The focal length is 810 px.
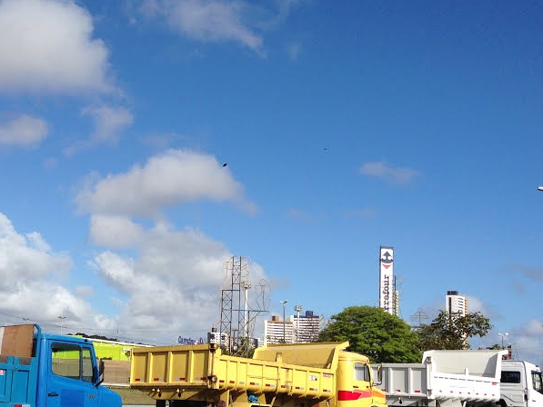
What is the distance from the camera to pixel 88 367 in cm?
1417

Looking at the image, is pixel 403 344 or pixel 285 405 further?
pixel 403 344

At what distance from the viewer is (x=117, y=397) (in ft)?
47.5

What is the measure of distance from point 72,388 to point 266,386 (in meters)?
4.80

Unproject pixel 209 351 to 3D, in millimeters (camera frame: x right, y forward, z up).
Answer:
(-1248, 16152, -2985)

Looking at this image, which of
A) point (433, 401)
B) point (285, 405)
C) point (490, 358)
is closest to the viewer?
point (285, 405)

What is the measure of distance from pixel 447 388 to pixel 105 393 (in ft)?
37.8

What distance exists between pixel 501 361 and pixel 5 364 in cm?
1820

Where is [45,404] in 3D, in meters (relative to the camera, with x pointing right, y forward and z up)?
(-3.78, 13.22, -3.39)

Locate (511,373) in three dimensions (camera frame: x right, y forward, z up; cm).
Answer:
(781, 2690, -558)

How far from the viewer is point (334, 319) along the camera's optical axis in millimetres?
69695

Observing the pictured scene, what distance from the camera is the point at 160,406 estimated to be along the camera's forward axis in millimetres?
17641

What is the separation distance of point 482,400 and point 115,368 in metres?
29.1

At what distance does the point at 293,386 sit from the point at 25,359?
6606 mm

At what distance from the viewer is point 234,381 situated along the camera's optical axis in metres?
16.4

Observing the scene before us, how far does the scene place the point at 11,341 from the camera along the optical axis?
548 inches

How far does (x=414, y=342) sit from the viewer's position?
2713 inches

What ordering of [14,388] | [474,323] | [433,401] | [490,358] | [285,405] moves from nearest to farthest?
[14,388]
[285,405]
[433,401]
[490,358]
[474,323]

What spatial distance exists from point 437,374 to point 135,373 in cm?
889

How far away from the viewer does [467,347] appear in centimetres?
5651

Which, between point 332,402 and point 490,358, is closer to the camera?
point 332,402

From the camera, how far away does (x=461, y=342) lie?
57.1 meters
